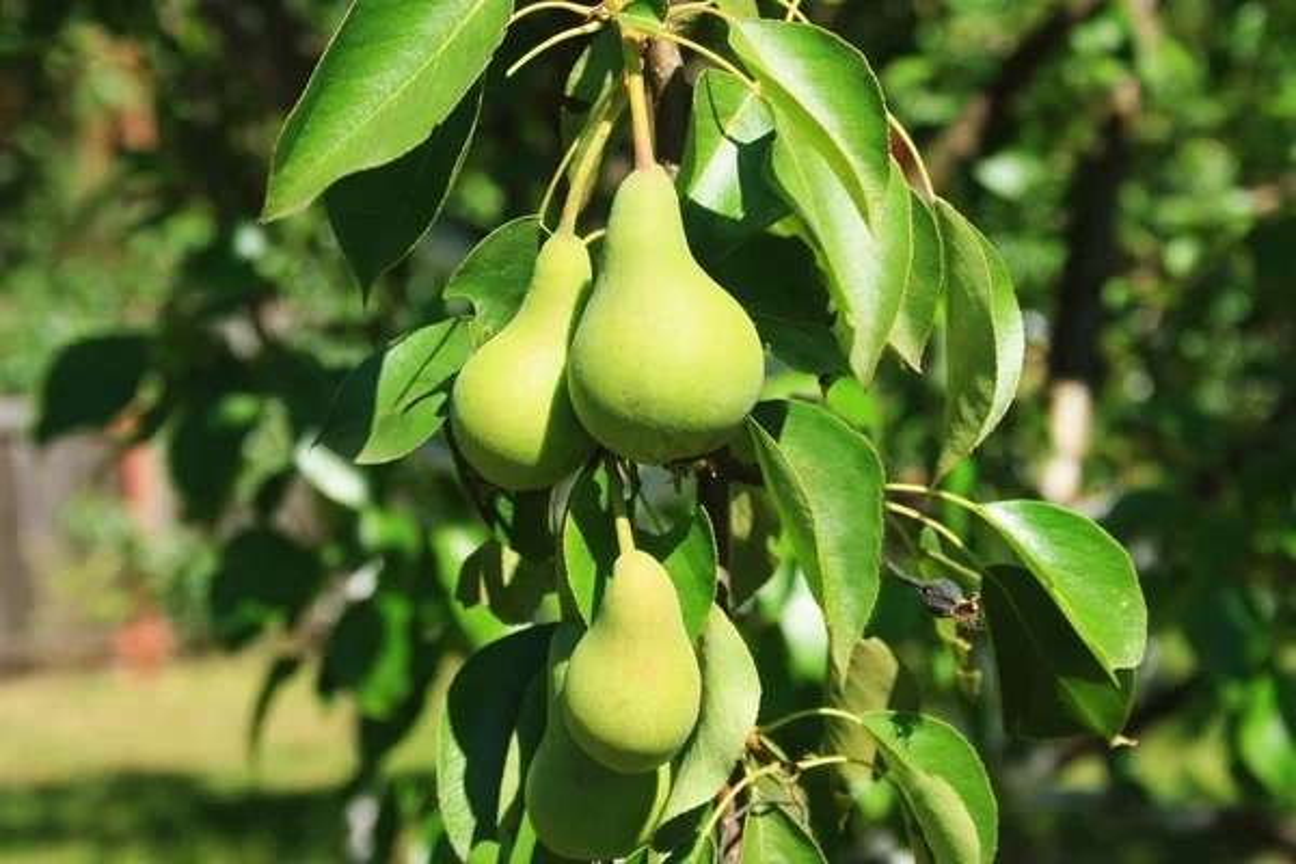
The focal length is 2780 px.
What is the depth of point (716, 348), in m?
0.847
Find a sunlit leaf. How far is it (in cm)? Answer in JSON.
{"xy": [977, 338], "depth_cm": 91.6}
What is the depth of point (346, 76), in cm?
88.2
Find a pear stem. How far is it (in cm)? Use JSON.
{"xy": [588, 167], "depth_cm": 92.3}
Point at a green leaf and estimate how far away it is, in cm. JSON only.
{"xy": [826, 510], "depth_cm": 90.6}
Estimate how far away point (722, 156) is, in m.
0.928
